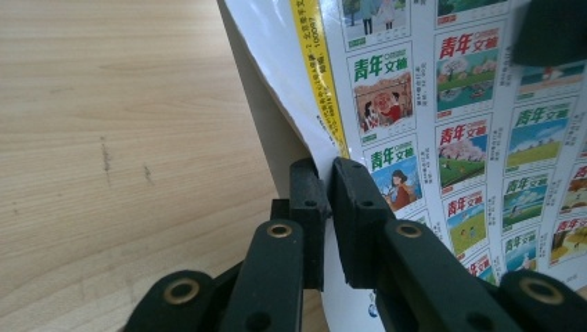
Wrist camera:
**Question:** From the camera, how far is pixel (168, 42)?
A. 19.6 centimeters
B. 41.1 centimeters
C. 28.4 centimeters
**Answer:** C.

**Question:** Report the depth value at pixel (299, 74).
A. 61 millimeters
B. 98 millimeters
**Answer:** B.

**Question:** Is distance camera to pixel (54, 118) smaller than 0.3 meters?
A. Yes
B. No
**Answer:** A.

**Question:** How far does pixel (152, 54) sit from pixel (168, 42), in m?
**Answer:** 0.027 meters

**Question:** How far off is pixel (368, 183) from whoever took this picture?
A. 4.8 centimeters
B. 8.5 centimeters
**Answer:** B.

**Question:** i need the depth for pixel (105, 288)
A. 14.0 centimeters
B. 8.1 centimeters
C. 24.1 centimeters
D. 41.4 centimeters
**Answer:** A.

